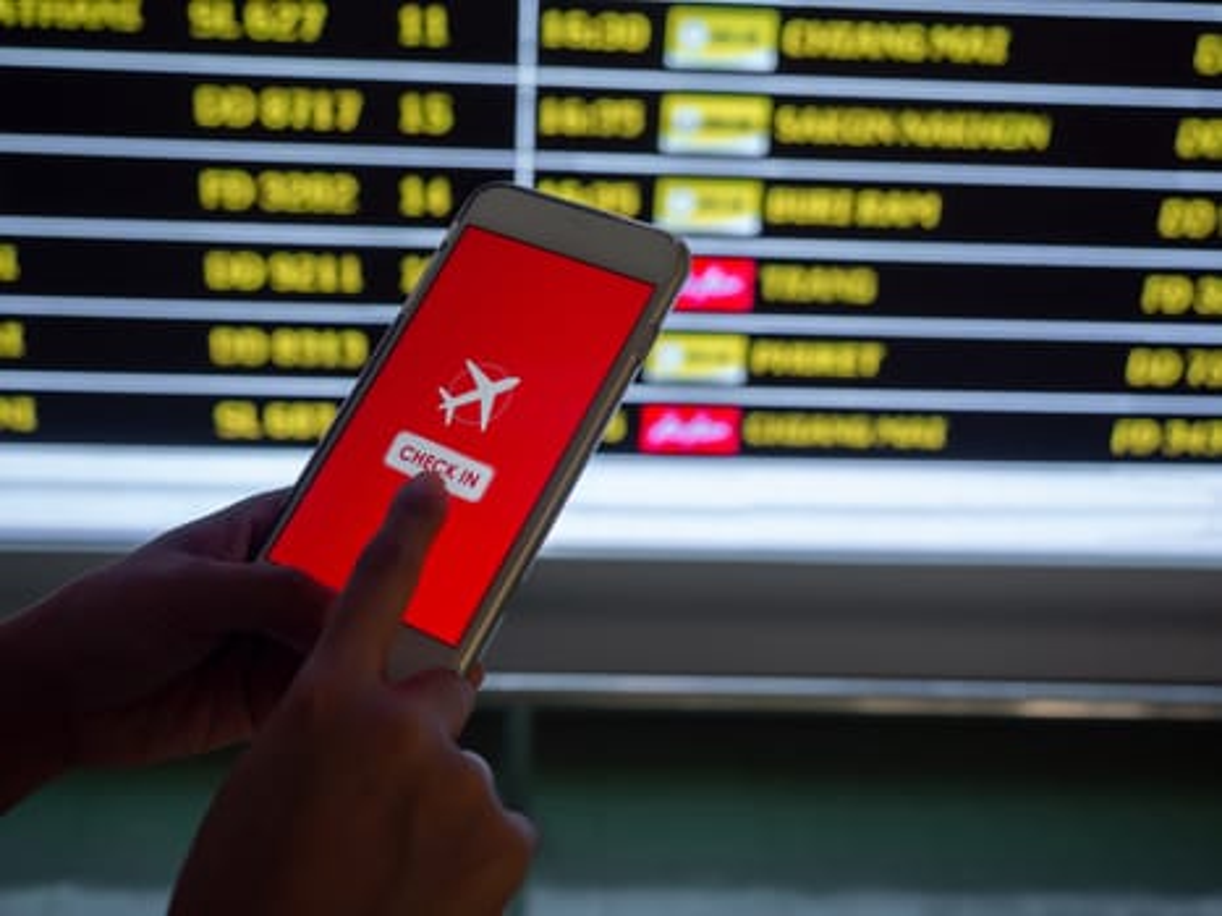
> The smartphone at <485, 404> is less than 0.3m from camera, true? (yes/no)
No
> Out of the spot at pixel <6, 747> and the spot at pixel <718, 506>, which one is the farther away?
The spot at pixel <718, 506>
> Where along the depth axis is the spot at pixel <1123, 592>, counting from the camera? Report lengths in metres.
0.741m
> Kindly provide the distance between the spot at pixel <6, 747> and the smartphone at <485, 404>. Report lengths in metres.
0.152m
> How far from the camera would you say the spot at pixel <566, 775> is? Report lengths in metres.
0.784m
